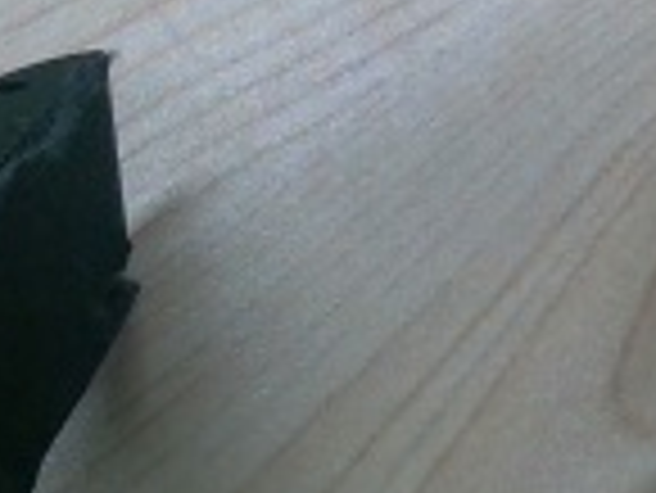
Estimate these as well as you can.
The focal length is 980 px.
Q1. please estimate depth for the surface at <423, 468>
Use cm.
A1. approximately 9.4 cm

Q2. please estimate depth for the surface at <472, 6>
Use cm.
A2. approximately 11.1 cm

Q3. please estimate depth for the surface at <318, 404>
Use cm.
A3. approximately 9.6 cm

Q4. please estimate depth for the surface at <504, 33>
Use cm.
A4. approximately 10.9 cm

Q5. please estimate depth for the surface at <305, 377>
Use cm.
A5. approximately 9.7 cm

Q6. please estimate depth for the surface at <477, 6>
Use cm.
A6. approximately 11.1 cm

